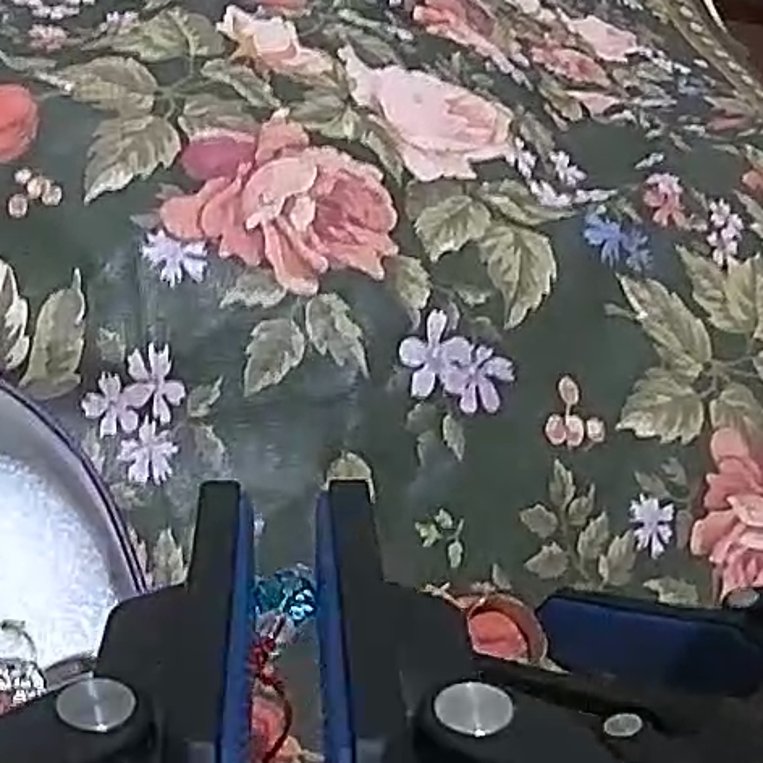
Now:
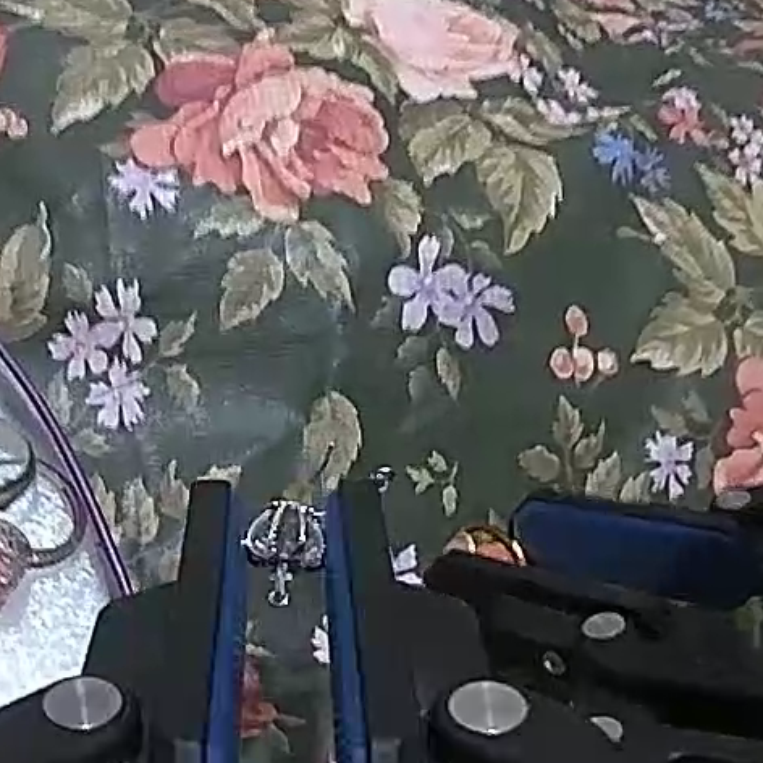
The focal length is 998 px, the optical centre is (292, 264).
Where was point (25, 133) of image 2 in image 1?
[58, 200]
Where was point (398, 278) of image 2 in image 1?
[408, 349]
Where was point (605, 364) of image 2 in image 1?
[594, 431]
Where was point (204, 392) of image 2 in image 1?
[229, 450]
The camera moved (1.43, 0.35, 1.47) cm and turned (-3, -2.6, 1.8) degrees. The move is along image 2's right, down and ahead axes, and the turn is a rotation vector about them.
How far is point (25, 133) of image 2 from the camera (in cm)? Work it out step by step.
Match in image 1: (58, 200)
Lens distortion: too large to triangulate
Estimated depth ≈ 20.9 cm
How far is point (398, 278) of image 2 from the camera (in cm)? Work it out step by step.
Match in image 1: (408, 349)
Lens distortion: small
With the camera's turn undone = (408, 349) rotated by (3, 2.6, -1.8) degrees = (456, 293)
Disparity in x = 456 − 398 = 58 px
Pixels from centre = 456 − 292 = 164 px
Depth = (focal length × move right − pixels from centre × move ahead) / disparity = (998 × 1.43 − 164 × 1.47) / 58 = (1427.14 − 241.08) / 58 = 1186.06 / 58 = 20.4 cm
